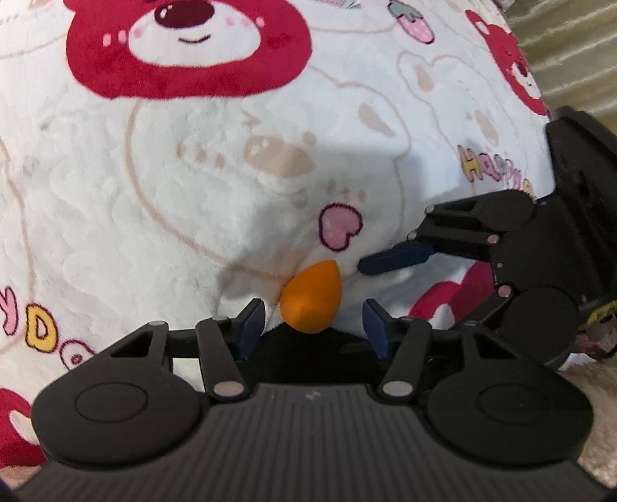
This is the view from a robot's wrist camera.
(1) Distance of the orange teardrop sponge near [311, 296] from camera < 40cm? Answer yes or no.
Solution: yes
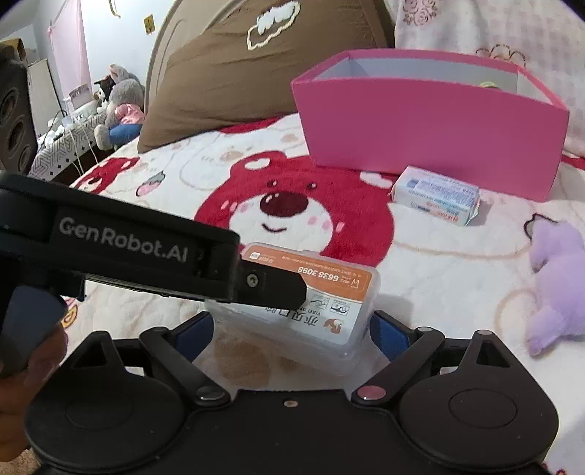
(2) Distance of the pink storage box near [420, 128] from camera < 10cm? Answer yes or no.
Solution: no
